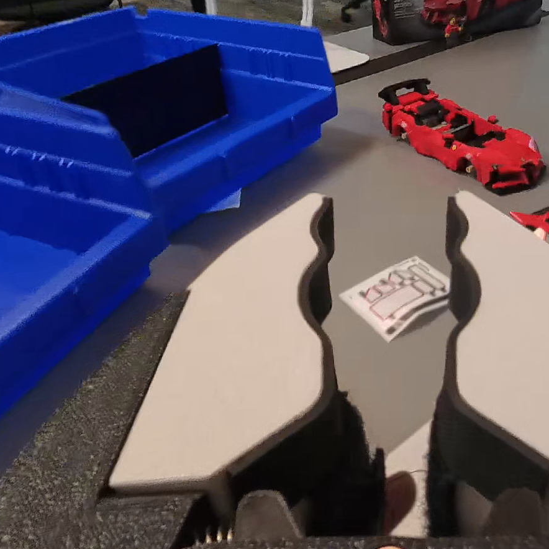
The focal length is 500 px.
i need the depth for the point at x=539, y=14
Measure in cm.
I'd say 70.8 cm.
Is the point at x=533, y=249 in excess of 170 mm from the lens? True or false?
false
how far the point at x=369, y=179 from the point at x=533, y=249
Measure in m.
0.350 m or so.
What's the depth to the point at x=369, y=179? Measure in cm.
Somewhere near 43.3 cm.
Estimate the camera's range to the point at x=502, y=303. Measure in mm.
Estimated at 83 mm.
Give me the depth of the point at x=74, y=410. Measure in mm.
Its depth is about 83 mm.
